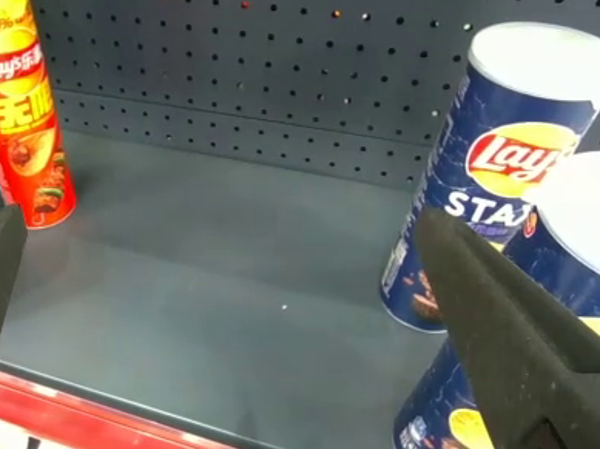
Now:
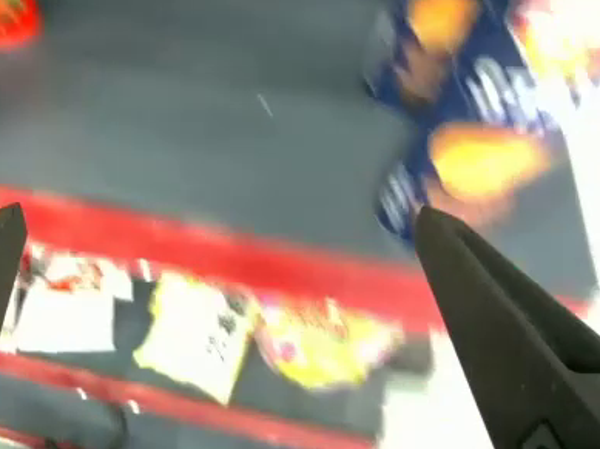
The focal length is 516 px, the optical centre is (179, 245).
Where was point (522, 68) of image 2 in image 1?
hidden
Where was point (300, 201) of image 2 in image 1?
[313, 423]
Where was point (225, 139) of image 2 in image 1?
[242, 344]
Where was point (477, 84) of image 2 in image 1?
hidden
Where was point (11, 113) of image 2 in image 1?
[39, 298]
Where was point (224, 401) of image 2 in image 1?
out of view
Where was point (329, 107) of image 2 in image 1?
[344, 314]
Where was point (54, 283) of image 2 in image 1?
hidden
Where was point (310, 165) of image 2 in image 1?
[325, 381]
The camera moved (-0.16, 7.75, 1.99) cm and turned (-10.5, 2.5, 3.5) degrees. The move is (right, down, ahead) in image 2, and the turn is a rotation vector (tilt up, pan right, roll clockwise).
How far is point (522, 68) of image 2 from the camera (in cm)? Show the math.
Same point in image 1: hidden, so can't triangulate
Depth ≈ 20.3 cm
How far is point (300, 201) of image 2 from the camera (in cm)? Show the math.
Same point in image 1: (313, 423)
Lens distortion: small
Without the rotation = (313, 423) rotated by (10.5, -2.5, -3.5) degrees = (291, 314)
Shift in y = 314 − 201 = 113 px
Pixels from centre = 314 − 245 = 69 px
Depth = (focal length × move down − pixels from centre × move ahead) / shift = (516 × 7.75 − 69 × 1.99) / 113 = (3999 − 137.31) / 113 = 3861.69 / 113 = 34.2 cm
